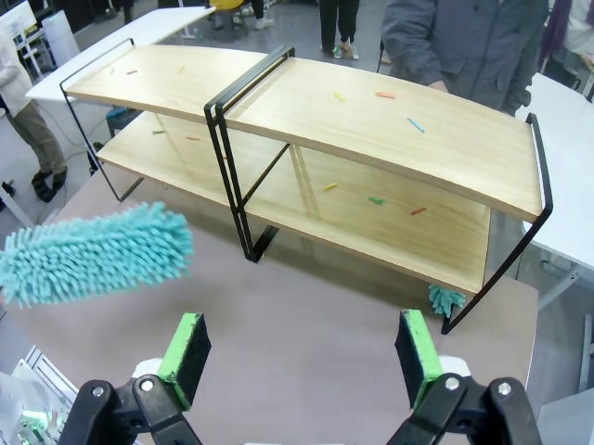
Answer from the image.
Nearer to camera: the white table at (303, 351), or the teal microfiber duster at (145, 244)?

teal microfiber duster

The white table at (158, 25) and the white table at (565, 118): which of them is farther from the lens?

white table at (158, 25)

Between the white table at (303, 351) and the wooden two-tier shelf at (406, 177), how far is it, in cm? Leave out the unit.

36.1

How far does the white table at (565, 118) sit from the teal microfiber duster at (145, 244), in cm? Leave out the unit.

147.7

